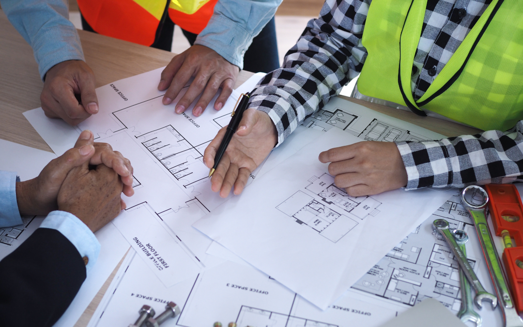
**Question:** How far from the camera would you say the black ballpoint pen at (230, 129) is in millimeters?
**Answer:** The z-distance from the camera to the black ballpoint pen at (230, 129) is 704 mm.

**Question:** Hey, how wide's the black ballpoint pen at (230, 129) in millimeters?
**Answer:** The real width of the black ballpoint pen at (230, 129) is roughly 12 mm.

**Question:** Along whichever side is longest, how long is the black ballpoint pen at (230, 129) in millimeters?
**Answer:** Measured along its longest side, the black ballpoint pen at (230, 129) is about 133 mm.

